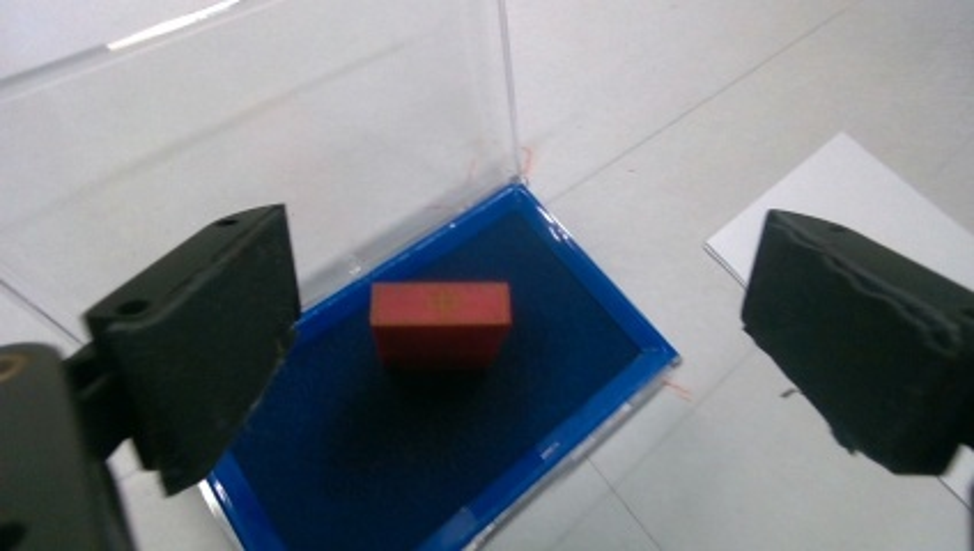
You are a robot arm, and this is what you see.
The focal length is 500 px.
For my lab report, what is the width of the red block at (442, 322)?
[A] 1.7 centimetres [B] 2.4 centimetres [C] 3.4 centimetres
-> C
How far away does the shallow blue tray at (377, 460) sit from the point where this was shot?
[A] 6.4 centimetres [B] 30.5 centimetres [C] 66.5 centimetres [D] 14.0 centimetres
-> D
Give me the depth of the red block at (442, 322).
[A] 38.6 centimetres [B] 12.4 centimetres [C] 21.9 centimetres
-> B
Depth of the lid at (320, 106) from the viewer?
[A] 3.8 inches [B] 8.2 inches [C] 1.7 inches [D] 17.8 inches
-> B
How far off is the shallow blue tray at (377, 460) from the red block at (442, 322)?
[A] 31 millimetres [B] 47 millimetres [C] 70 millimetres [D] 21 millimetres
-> B
